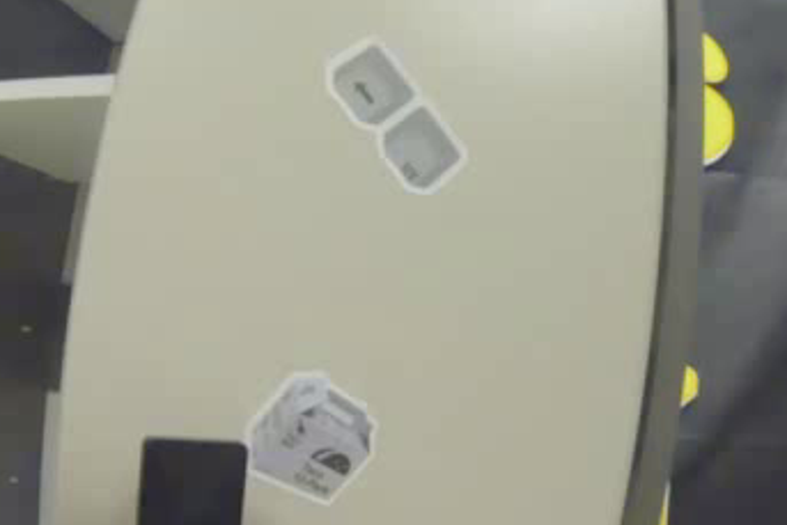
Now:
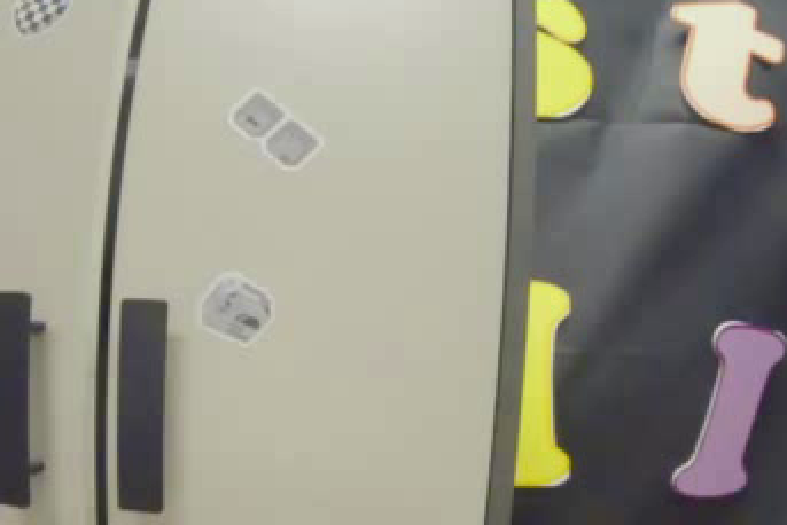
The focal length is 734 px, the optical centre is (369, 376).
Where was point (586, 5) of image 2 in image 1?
[727, 41]
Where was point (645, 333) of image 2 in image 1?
[778, 420]
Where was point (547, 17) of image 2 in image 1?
[687, 53]
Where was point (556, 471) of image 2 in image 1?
out of view
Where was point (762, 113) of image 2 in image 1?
out of view
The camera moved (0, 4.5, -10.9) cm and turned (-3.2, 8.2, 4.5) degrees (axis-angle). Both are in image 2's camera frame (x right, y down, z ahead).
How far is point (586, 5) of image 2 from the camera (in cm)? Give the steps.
In image 1: (727, 41)
Lens distortion: too large to triangulate
Estimated depth ≈ 98.4 cm
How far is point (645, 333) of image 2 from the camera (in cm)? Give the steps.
In image 1: (778, 420)
Lens distortion: too large to triangulate
Estimated depth ≈ 102.0 cm
